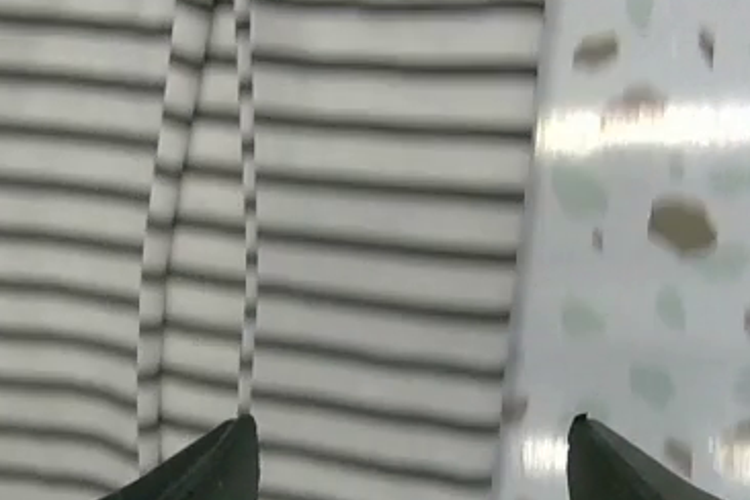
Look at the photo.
Input: The striped cloth at (253, 52) — depth?
a: 10.4 inches
b: 21.5 inches
c: 14.9 inches
Output: a
Input: How far must I translate sideways so my jaws align with the striped cloth at (253, 52)?
a: 2.1 inches left
b: 2.1 inches right
Output: a
